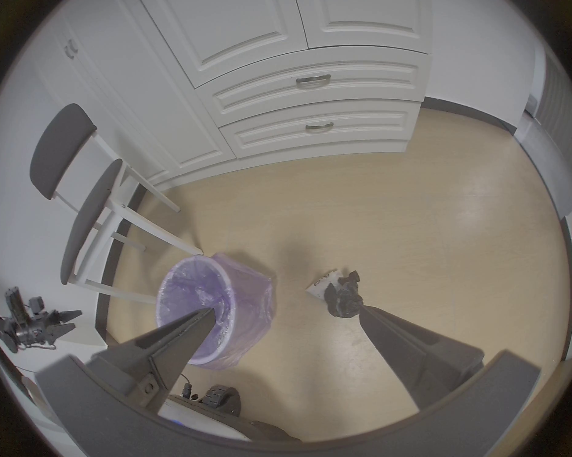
estimated depth of the point at (275, 312) - 45.3 centimetres
depth to the point at (340, 160) - 65.7 centimetres
depth diff the point at (296, 310) - the point at (206, 350) - 19.8 centimetres
the point at (312, 326) depth (from camera) - 41.0 centimetres
farther item, the point at (291, 308) vs the point at (421, 147) - the point at (421, 147)
